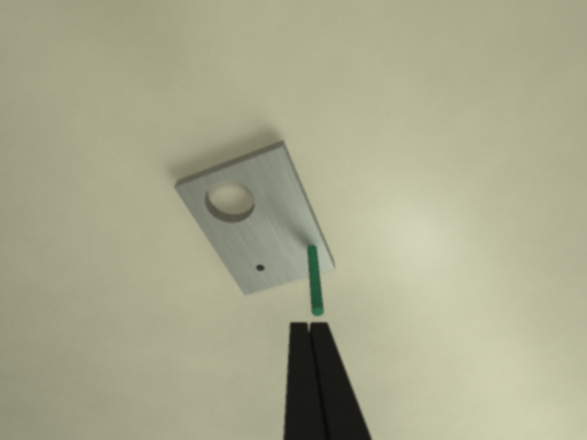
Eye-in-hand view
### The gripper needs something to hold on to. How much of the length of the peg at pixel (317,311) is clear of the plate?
5.2 cm

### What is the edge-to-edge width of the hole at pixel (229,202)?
2.9 cm

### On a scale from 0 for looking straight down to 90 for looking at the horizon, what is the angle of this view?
33°

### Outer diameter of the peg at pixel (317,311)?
0.6 cm

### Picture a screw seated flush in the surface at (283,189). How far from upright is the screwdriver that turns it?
0°

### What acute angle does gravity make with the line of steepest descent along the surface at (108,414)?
90°

